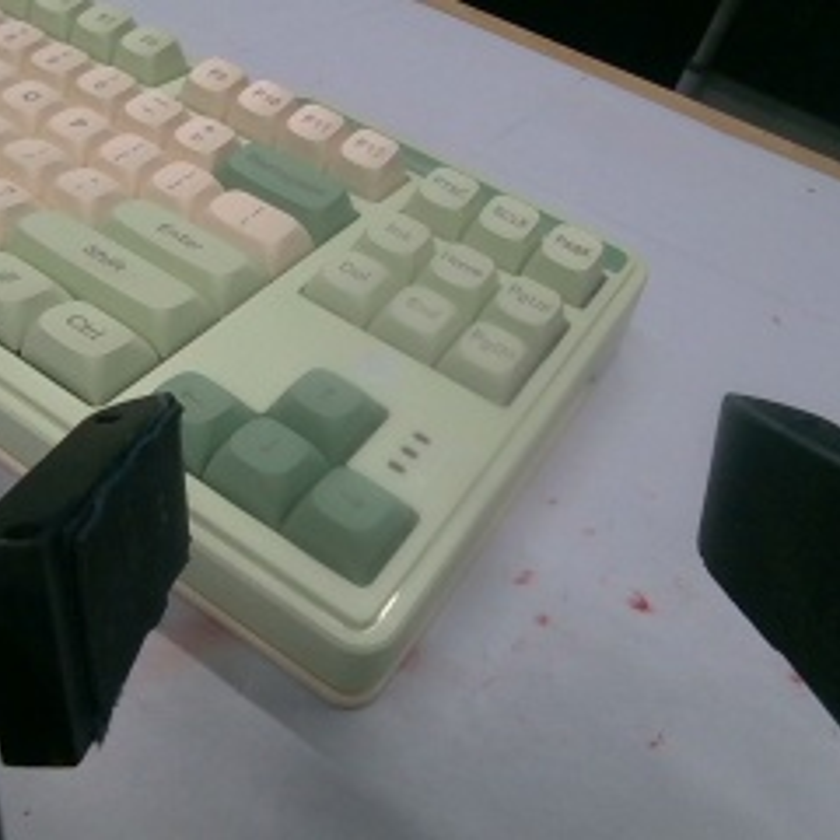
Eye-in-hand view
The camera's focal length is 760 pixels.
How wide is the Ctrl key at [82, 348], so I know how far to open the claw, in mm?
23 mm
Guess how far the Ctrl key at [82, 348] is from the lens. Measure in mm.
153 mm
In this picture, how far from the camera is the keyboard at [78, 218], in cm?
18.5 cm
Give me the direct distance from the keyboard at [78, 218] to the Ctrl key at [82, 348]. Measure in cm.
5.0 cm
